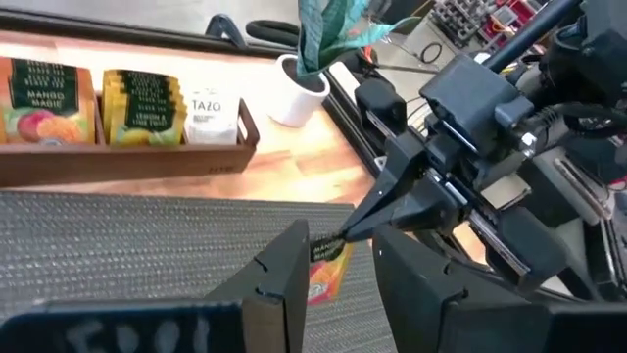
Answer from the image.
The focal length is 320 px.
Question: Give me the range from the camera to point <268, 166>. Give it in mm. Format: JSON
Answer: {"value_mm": 450}

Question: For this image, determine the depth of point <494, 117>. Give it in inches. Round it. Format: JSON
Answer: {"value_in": 6}

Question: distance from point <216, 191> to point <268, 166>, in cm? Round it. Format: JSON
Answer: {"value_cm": 10}

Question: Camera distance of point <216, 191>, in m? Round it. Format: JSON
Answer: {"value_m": 0.38}

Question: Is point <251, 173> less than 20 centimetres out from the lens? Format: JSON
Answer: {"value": false}

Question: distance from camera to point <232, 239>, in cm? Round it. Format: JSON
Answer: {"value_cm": 35}

